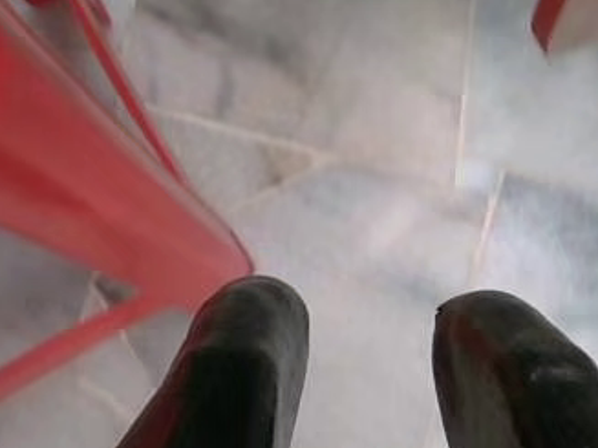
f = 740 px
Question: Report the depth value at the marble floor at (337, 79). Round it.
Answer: 70 cm

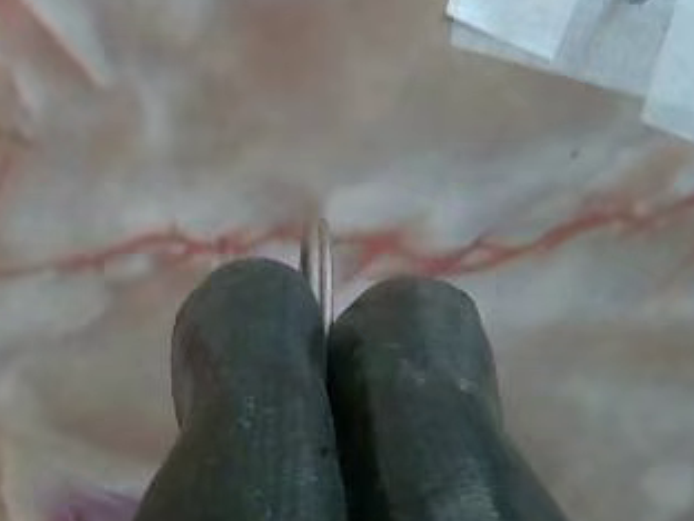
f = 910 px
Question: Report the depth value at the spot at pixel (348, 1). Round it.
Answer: 23 cm

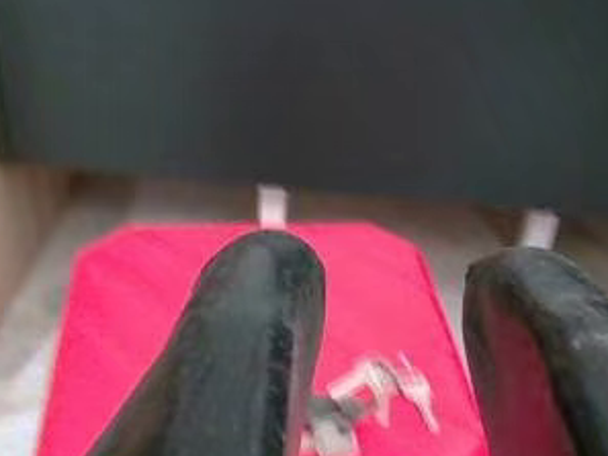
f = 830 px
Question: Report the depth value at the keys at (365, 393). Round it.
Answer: 51 cm

